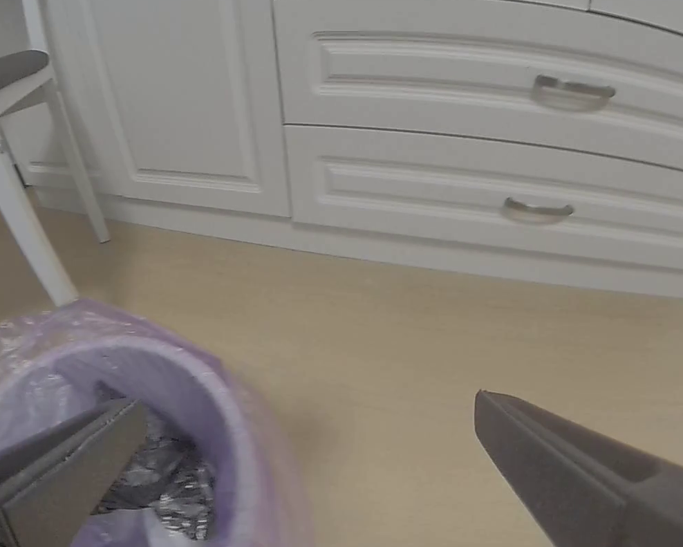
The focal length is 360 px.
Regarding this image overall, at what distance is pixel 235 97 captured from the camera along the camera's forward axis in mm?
487

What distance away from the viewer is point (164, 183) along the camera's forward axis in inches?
25.06

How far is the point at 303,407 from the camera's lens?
468 millimetres

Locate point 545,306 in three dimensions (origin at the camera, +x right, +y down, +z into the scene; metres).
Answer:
(0.355, 0.063, 0.591)

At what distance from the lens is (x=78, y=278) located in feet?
2.054

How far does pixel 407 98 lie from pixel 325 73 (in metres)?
0.117

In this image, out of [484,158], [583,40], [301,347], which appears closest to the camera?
[583,40]

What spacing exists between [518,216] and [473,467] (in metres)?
0.364

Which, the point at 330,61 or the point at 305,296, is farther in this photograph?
the point at 305,296

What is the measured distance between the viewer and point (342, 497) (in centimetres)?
38.6

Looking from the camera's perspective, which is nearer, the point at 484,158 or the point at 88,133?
the point at 484,158

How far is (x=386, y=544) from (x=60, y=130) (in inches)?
32.39

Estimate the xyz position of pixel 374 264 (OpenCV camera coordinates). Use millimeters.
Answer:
(62, -16, 671)

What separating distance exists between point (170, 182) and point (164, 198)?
0.166 ft

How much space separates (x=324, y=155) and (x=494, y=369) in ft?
1.339

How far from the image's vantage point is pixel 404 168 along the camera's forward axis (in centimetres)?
52.1

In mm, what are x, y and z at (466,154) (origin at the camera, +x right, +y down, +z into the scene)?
(181, -164, 482)

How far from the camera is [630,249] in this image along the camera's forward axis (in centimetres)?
52.3

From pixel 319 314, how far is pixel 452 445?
278 millimetres

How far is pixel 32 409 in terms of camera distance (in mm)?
211

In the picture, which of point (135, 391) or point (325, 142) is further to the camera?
point (325, 142)

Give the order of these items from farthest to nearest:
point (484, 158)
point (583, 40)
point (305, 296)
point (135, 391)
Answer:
point (305, 296) > point (484, 158) > point (583, 40) > point (135, 391)

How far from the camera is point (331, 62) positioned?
427 millimetres
